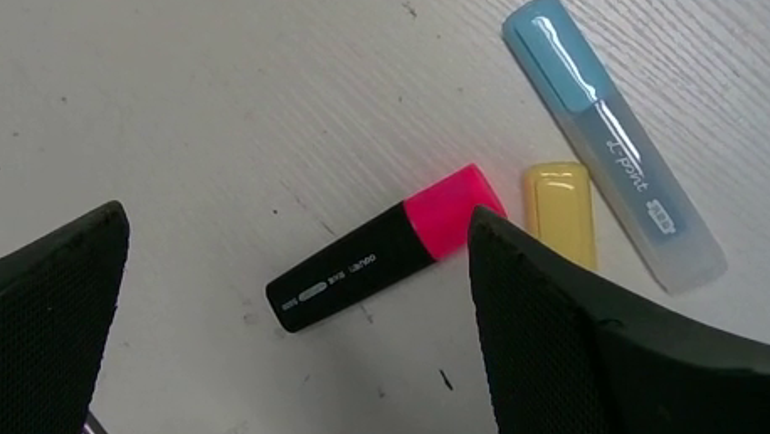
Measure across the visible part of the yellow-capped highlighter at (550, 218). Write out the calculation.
Physical span ≈ 2.4 cm
Edges: (526, 220), (593, 215)
Apparent span = √((593 - 526)² + (220 - 215)²) = 67 px
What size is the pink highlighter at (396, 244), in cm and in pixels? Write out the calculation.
Physical span ≈ 10.4 cm
Edges: (277, 313), (493, 190)
Apparent span = √((493 - 277)² + (313 - 190)²) = 249 px
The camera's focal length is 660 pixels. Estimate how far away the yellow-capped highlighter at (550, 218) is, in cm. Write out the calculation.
Distance from the camera = focal length × physical span / apparent span = 660 × 2.4 / 67 = 23.6 cm
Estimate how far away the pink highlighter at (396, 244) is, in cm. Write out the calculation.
Distance from the camera = focal length × physical span / apparent span = 660 × 10.4 / 249 = 27.6 cm
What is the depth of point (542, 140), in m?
0.255
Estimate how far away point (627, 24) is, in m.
0.245
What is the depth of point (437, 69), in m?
0.268
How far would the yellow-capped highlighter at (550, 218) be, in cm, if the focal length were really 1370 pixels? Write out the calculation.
Distance from the camera = focal length × physical span / apparent span = 1370 × 2.4 / 67 = 49.1 cm
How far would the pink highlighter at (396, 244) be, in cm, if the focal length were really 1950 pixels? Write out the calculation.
Distance from the camera = focal length × physical span / apparent span = 1950 × 10.4 / 249 = 81.4 cm
